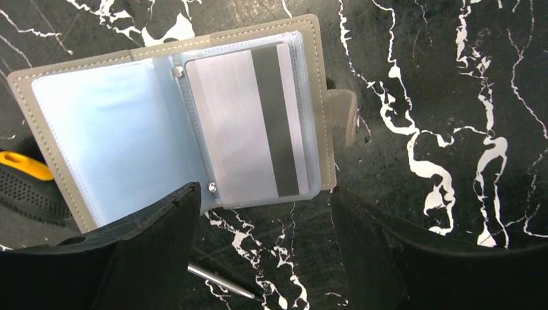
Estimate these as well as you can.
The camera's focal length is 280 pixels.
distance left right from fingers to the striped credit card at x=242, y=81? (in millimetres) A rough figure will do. Left 11 millimetres.
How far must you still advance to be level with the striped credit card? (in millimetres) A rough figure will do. Approx. 40 millimetres.
